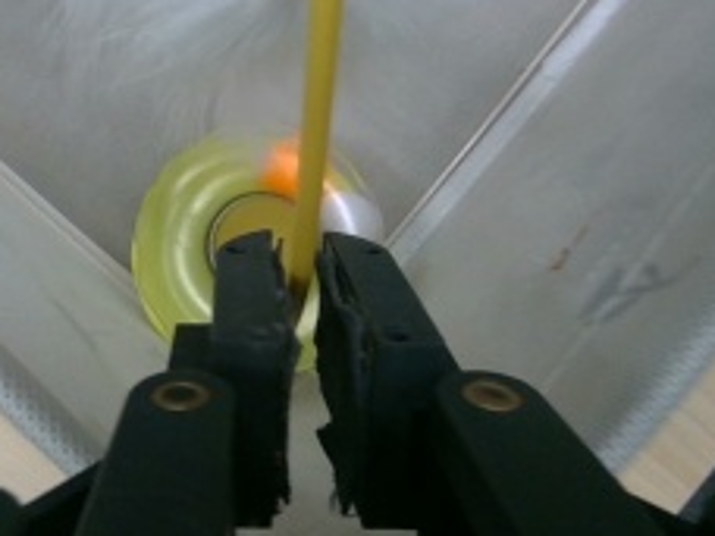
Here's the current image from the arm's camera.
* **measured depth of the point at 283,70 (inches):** 10.9
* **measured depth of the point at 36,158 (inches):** 10.4
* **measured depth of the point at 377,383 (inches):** 3.2
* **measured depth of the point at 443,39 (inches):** 11.3
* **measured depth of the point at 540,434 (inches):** 2.8
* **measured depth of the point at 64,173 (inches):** 10.4
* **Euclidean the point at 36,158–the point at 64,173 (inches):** 0.5
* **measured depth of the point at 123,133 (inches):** 10.6
